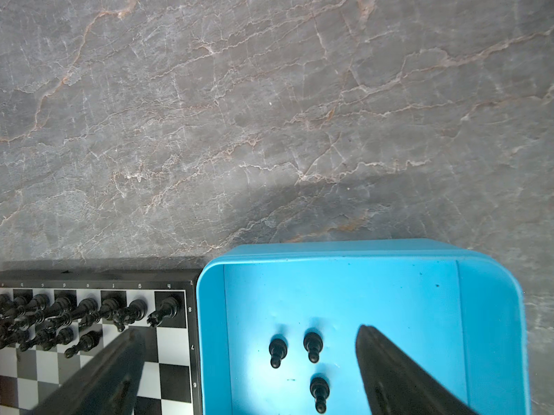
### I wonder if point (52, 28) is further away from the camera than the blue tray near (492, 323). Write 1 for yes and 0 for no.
1

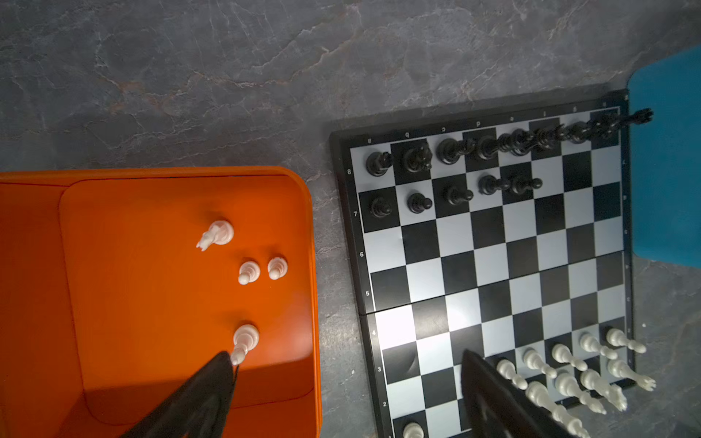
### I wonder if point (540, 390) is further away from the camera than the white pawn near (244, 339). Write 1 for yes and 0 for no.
1

